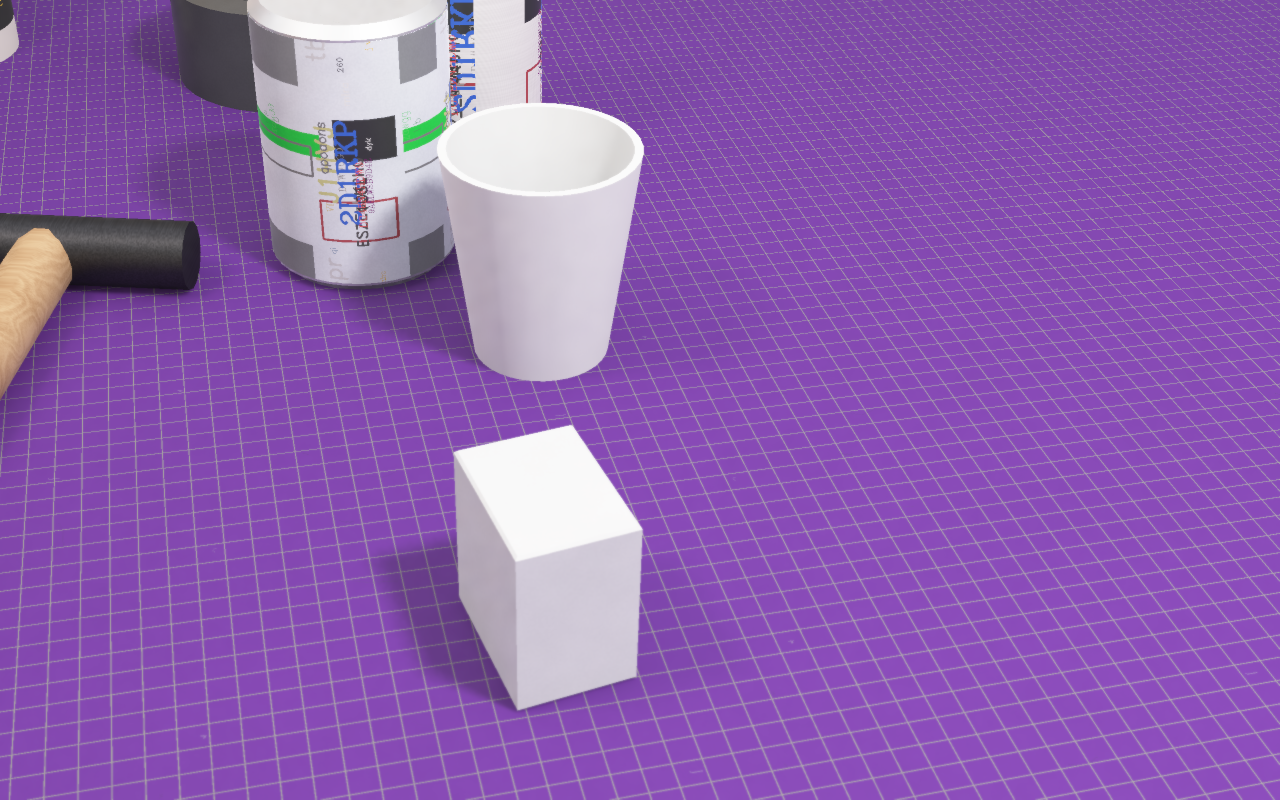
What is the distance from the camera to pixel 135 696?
1.574 feet

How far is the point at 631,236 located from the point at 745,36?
224 millimetres

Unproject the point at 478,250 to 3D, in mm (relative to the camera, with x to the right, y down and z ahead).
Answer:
(-56, -52, 585)

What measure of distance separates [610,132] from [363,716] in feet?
0.785

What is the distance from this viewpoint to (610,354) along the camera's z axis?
2.074ft

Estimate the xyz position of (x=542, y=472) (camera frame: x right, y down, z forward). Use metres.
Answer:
(-0.028, 0.021, 0.478)

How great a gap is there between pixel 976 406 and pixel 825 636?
140 mm

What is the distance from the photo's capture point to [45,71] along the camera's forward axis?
32.33 inches

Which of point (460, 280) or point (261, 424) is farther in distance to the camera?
point (460, 280)

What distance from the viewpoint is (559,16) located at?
89.8 centimetres

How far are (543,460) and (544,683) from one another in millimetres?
63

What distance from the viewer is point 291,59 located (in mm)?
609

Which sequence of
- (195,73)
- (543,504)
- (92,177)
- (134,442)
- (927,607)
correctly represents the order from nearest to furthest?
(543,504) < (927,607) < (134,442) < (92,177) < (195,73)

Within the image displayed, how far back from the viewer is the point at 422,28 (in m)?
0.614

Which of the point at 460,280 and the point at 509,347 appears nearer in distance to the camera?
the point at 509,347

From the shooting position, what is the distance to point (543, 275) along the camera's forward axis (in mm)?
583

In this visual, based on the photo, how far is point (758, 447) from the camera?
587 millimetres

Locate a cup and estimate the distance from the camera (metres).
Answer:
(540, 240), 0.573 metres
